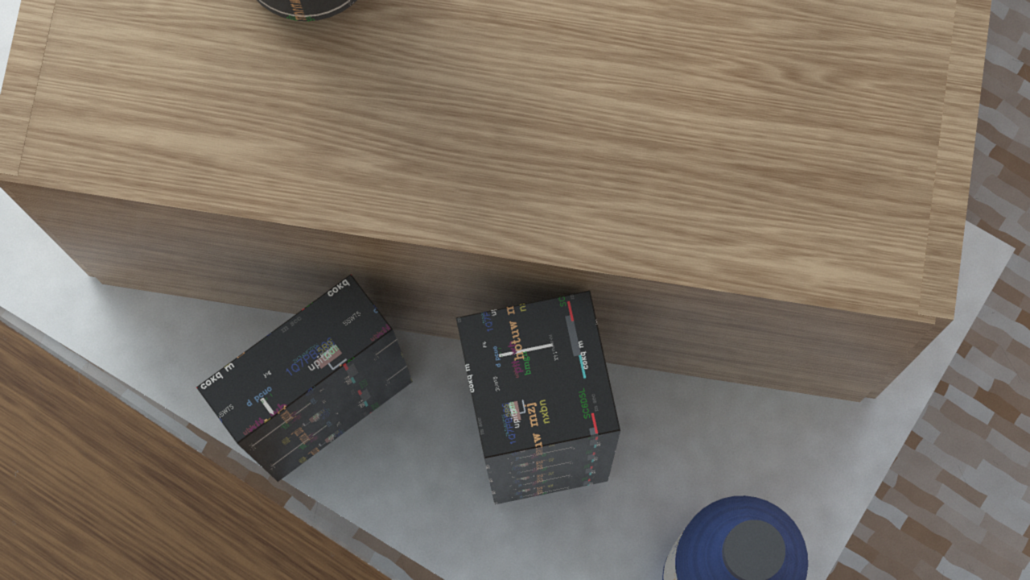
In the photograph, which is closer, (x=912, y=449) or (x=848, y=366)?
(x=848, y=366)

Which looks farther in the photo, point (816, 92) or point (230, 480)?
point (230, 480)

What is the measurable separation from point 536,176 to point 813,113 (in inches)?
5.54

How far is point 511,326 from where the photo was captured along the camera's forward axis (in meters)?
1.02

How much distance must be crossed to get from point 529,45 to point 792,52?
13.1 centimetres

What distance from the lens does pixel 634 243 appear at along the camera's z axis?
1.00 metres

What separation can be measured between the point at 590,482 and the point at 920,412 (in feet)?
0.66

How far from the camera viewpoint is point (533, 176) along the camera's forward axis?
1006mm

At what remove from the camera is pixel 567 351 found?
3.337 feet

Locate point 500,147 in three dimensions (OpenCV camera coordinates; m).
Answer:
(-0.007, -0.070, 1.009)

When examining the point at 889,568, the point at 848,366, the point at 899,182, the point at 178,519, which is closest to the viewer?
the point at 899,182

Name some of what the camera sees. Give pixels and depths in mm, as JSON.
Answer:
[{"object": "bottle", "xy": [739, 544], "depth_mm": 1003}]

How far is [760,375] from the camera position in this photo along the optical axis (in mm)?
1190

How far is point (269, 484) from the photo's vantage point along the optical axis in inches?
47.99

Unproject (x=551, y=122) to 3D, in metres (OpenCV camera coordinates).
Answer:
(0.018, -0.083, 1.012)

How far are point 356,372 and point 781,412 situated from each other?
0.27m

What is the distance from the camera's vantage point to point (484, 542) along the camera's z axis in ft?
3.96

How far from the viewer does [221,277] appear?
1.16 metres
